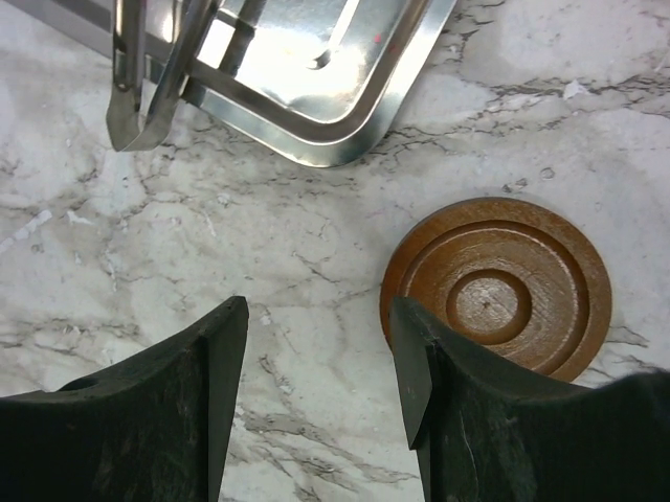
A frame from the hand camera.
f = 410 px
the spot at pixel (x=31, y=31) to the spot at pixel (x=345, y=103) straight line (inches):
7.0
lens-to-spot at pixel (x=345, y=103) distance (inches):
7.9
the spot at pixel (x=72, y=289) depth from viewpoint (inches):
10.3
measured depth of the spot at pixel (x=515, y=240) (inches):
7.6
